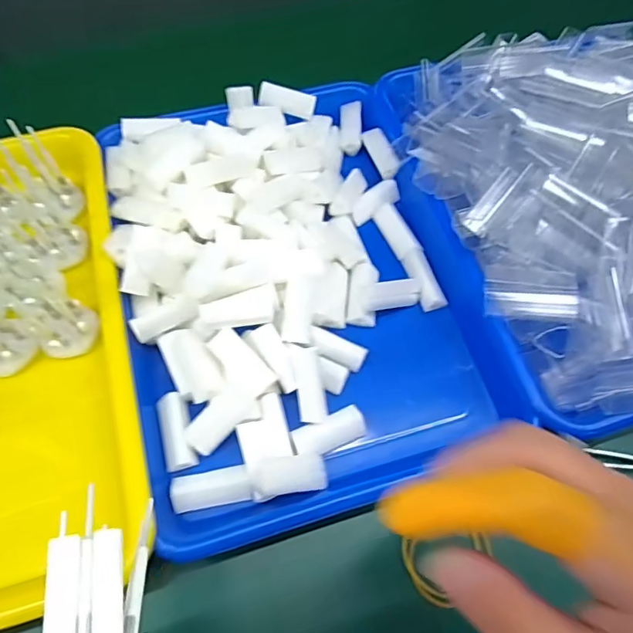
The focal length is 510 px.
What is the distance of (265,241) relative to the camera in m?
0.363

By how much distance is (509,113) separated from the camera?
15.12 inches

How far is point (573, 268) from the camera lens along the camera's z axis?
1.066ft

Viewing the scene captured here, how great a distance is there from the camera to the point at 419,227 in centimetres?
40.1

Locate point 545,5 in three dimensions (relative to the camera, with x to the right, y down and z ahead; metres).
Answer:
(0.526, -0.714, 1.170)

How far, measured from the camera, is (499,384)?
1.102 ft

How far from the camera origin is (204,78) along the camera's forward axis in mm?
1849

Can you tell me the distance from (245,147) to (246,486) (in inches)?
9.85

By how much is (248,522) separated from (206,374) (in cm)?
9.1

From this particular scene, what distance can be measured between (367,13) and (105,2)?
0.870m

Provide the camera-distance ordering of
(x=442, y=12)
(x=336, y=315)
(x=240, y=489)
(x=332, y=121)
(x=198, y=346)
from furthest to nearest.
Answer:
(x=442, y=12), (x=332, y=121), (x=336, y=315), (x=198, y=346), (x=240, y=489)

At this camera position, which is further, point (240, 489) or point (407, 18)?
point (407, 18)

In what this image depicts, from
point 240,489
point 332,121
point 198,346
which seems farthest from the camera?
point 332,121

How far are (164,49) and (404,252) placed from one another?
69.04 inches

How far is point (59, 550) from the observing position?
0.594 ft

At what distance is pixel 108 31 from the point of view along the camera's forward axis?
5.699 feet

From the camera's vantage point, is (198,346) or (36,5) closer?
(198,346)

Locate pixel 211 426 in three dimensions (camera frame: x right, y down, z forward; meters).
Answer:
(-0.064, 0.066, 0.308)

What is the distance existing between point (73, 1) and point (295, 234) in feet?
6.076

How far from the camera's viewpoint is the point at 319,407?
0.323 meters

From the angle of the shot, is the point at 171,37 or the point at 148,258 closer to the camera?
the point at 148,258

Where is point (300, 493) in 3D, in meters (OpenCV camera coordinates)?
(-0.009, 0.105, 0.302)

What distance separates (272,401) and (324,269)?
0.098 metres
